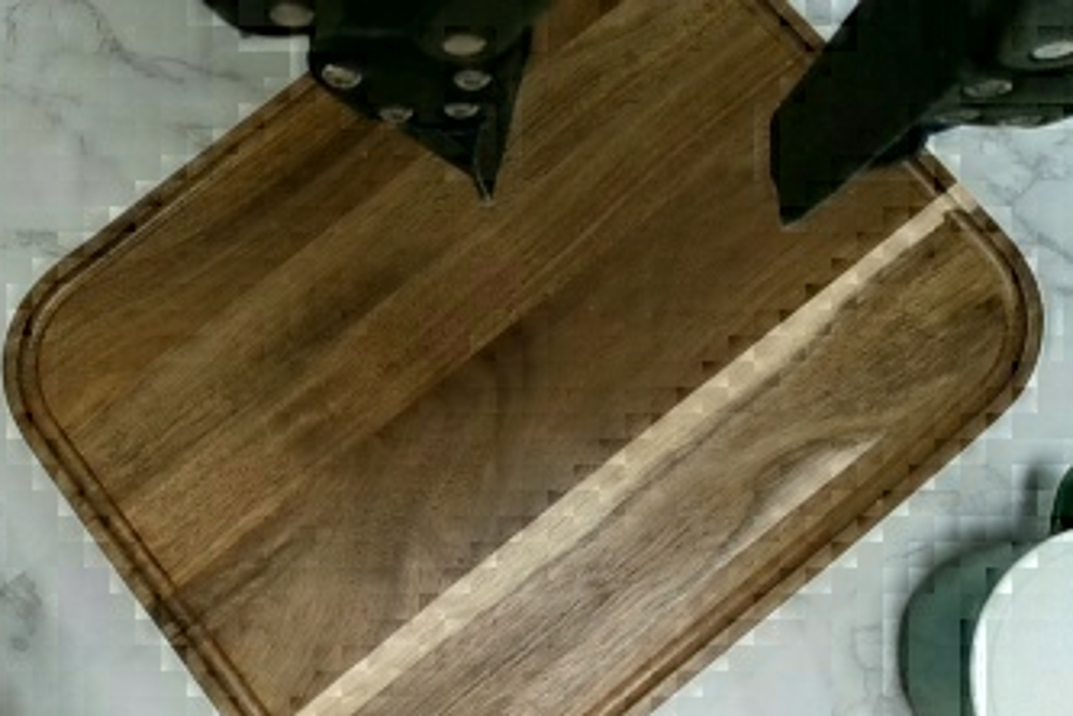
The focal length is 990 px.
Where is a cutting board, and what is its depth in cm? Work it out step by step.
Position in the image: (462, 443)
Opposite edges: (314, 84), (737, 637)
Size in pixels = sqrt((737 - 314)^2 + (637 - 84)^2) = 696 px
True size: about 31.1 cm
Distance from the camera = focal length * true size / size in pixels = 990 * 31.1 / 696 = 44.2 cm
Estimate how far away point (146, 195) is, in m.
0.46
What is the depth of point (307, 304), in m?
0.44
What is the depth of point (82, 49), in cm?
48.3
